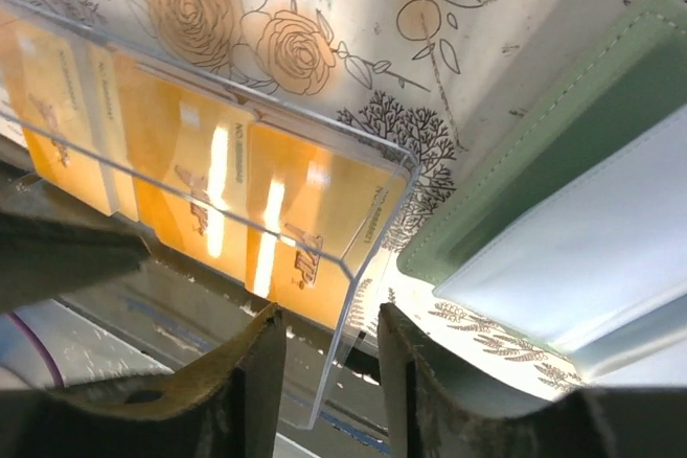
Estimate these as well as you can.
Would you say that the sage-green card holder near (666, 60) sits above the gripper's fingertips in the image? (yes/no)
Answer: yes
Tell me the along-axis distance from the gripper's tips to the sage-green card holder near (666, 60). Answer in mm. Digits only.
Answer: 12
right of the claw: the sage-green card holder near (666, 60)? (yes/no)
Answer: yes
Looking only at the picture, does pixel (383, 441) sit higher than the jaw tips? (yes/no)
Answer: no
